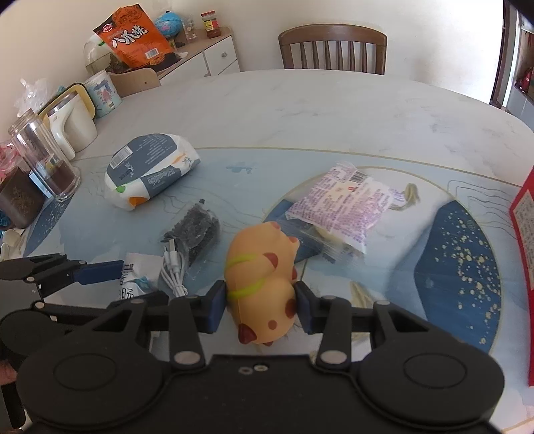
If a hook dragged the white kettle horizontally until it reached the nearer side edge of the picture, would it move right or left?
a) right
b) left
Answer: b
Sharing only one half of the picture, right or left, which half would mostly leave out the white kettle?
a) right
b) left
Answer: a
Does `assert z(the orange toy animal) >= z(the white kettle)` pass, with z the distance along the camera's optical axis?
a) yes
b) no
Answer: b
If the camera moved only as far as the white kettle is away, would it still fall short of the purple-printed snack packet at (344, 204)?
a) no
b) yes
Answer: a
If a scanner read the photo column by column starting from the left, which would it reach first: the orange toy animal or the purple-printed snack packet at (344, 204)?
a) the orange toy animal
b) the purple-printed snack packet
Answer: a
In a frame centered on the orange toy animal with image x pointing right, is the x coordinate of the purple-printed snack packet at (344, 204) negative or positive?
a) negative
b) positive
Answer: b
